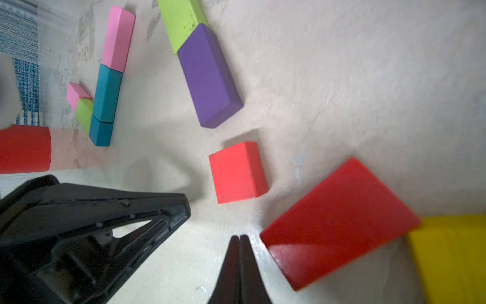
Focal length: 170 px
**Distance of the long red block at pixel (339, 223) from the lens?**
7.3 centimetres

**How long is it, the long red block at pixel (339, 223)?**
6.0 centimetres

